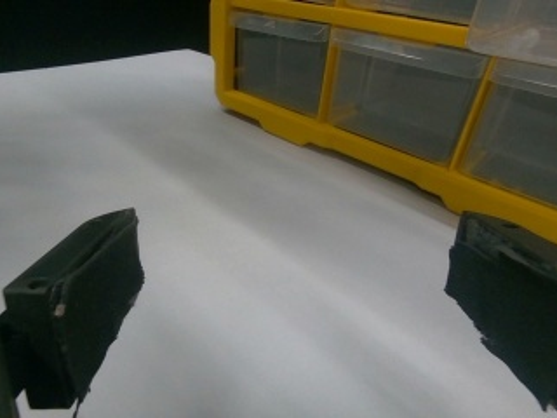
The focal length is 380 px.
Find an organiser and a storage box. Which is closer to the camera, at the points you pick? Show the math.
Organiser: at (282, 44), depth ≈ 34.9 cm
Storage box: at (406, 84), depth ≈ 28.3 cm
Comparison: 28.3 < 34.9
Answer: storage box
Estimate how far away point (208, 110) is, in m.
0.427
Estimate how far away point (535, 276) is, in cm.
6.1
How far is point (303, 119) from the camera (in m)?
0.354
